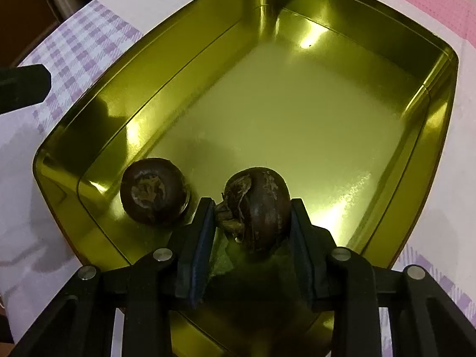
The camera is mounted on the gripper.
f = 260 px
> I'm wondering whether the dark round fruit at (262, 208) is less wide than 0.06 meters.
yes
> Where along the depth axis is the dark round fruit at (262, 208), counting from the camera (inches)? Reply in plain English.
The camera sees the dark round fruit at (262, 208) at a depth of 3.9 inches.
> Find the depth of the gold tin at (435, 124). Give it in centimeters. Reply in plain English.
The z-distance from the camera to the gold tin at (435, 124) is 12.1 centimeters.
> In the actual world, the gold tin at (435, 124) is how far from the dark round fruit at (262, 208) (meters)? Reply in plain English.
As the crow flies, the gold tin at (435, 124) to the dark round fruit at (262, 208) is 0.111 meters.
